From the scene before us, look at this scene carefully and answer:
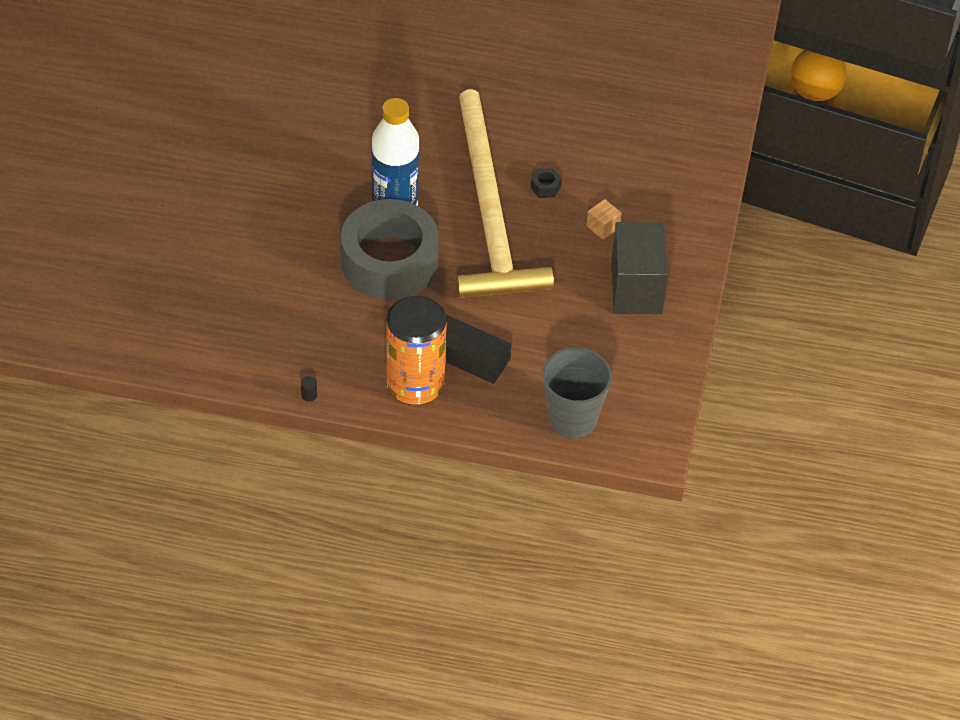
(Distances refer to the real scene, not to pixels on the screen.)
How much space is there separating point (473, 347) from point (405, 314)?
0.124 metres

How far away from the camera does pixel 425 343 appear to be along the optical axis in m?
3.021

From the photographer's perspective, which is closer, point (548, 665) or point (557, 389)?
point (557, 389)

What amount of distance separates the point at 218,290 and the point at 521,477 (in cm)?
99.3

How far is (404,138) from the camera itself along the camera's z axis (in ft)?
10.410

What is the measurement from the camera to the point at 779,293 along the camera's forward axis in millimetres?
4321

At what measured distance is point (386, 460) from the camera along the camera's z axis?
161.61 inches

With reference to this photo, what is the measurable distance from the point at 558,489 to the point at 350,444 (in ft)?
1.044

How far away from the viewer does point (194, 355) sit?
3147 mm

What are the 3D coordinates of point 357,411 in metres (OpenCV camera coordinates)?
(-0.138, 0.058, 3.105)

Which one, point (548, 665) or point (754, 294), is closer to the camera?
point (548, 665)

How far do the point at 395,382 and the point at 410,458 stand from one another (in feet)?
3.367

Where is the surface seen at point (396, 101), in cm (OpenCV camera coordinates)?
(-9.6, -29.6, 316.2)

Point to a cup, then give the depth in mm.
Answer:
[575, 390], 3108 mm

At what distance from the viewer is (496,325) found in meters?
3.186

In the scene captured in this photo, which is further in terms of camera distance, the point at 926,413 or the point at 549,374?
the point at 926,413

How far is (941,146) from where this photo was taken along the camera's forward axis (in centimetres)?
416.9

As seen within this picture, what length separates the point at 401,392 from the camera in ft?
10.157

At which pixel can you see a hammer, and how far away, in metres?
(492, 218), 3.250 metres
